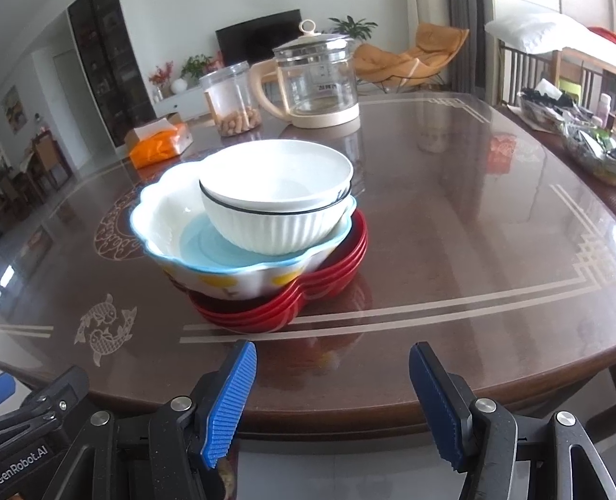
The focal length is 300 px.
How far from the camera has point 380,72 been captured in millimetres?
1703

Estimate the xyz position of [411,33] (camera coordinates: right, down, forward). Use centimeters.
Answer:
(92.7, -209.4, 212.4)

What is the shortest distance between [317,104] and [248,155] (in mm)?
387

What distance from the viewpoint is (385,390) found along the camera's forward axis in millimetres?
180

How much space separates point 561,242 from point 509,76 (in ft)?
7.586

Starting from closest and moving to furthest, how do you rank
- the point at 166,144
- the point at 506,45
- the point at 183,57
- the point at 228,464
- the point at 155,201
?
the point at 155,201 → the point at 228,464 → the point at 166,144 → the point at 506,45 → the point at 183,57

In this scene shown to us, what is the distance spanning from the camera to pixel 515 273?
0.726 feet

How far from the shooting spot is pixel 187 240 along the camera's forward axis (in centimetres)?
24.4

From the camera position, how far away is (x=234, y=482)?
490 millimetres

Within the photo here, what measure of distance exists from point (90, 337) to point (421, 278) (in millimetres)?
368

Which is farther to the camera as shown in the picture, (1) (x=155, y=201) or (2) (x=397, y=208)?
(2) (x=397, y=208)

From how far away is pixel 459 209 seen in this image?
299 millimetres

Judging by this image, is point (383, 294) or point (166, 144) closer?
point (383, 294)

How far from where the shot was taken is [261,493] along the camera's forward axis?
1.588 feet

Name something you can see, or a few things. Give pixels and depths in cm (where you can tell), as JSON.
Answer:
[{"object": "scalloped flowered bowl", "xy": [175, 220], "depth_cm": 24.7}, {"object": "cluttered side table", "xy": [606, 144]}]

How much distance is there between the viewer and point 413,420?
6.71 inches

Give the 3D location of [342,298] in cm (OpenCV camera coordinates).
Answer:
(2.9, 4.1, 24.5)

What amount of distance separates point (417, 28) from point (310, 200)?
269.3cm
